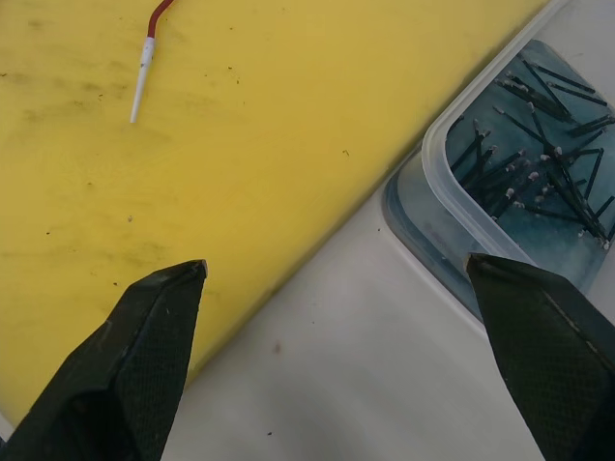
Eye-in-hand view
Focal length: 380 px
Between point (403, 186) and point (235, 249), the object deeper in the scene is point (403, 186).
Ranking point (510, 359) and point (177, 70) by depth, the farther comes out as point (177, 70).
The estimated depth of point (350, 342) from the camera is 180 millimetres.
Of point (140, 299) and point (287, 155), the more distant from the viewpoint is point (287, 155).
